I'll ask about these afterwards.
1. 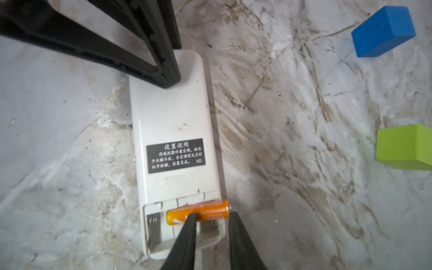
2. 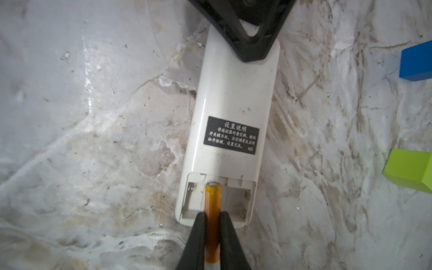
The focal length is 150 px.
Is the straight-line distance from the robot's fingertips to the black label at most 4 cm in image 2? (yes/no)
no
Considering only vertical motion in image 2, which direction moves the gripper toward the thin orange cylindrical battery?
up
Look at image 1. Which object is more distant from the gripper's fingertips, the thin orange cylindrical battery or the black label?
the black label
